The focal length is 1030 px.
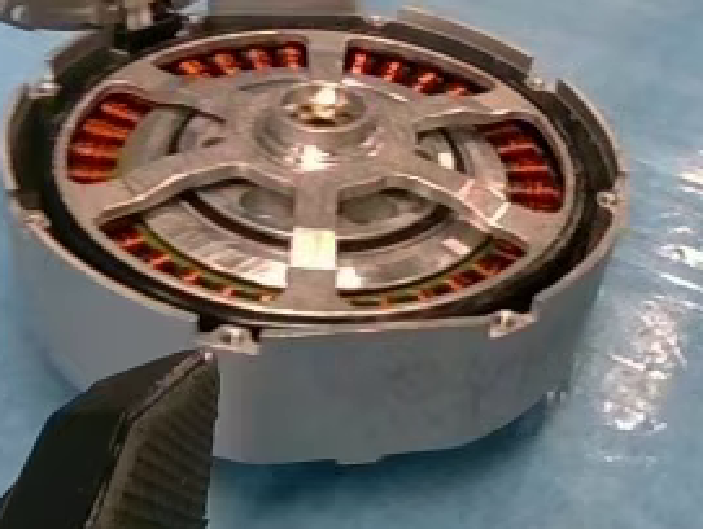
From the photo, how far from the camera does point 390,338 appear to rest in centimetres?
12.5

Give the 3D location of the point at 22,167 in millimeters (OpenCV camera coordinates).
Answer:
(-48, -14, 149)

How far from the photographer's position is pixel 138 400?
0.089 metres

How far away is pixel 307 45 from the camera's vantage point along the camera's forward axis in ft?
0.613

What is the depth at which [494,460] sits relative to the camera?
158 millimetres

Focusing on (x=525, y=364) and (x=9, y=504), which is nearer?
(x=9, y=504)

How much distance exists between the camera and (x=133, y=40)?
17.8cm

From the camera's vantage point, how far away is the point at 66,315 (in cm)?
13.6

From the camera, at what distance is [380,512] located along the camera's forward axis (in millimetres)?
149

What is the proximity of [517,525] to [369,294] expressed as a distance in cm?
4.2

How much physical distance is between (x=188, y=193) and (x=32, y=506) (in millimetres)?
81

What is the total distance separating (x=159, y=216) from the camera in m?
0.148

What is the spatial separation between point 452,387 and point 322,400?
17mm

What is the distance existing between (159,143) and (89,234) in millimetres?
27

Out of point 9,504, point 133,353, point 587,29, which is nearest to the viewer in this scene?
point 9,504

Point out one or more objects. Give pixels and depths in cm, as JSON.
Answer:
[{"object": "spoked rotor", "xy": [307, 169], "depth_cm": 15.2}]

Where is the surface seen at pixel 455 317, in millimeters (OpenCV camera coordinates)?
(13, 7, 128)

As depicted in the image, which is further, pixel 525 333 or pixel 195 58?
pixel 195 58
